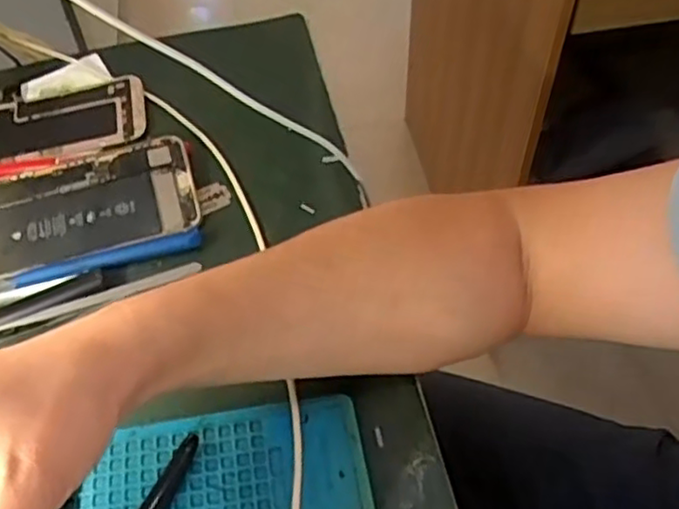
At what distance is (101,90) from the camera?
19.98 inches

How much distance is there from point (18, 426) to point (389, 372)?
0.603 ft

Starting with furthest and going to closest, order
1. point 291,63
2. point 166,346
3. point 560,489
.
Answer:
1. point 560,489
2. point 291,63
3. point 166,346

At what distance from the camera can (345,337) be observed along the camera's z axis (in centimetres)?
32.4

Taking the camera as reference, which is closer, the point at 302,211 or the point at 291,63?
the point at 302,211

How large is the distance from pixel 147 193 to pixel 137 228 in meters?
0.029

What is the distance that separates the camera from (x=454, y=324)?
1.109ft

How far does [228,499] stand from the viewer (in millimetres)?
327

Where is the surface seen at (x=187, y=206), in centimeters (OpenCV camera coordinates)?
(-9.7, -3.0, 43.3)

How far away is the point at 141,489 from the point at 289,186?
0.213 metres

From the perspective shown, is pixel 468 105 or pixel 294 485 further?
pixel 468 105

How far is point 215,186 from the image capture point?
0.448 meters

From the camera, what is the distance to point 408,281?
326 mm

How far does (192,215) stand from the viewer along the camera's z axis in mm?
429

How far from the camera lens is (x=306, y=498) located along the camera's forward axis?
1.069 feet

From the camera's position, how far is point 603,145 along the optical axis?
1.229m

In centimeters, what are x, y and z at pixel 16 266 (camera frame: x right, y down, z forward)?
(-19.8, 0.7, 40.9)

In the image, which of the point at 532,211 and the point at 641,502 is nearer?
the point at 532,211

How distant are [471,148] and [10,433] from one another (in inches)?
48.63

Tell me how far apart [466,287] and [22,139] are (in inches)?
13.54

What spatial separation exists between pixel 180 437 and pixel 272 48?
0.297m

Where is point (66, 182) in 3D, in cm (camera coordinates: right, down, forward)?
(-17.9, -4.7, 44.0)

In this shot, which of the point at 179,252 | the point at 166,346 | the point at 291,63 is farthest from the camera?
the point at 291,63
